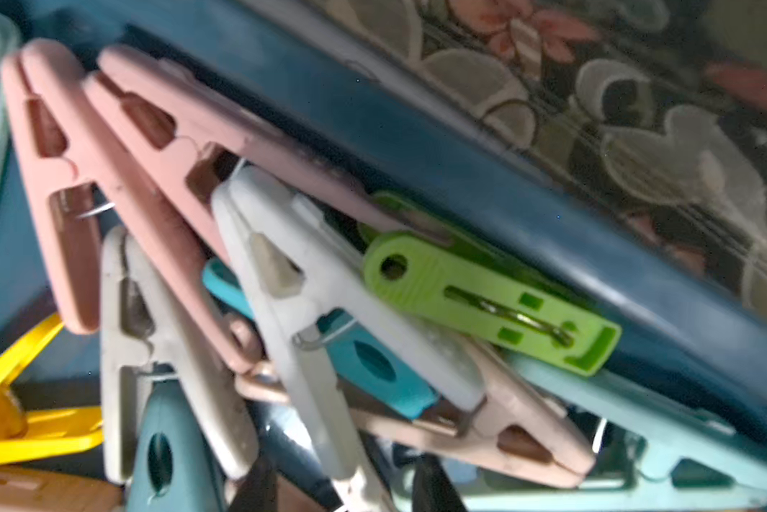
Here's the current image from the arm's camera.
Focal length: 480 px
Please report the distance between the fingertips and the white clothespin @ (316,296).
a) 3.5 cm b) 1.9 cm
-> a)
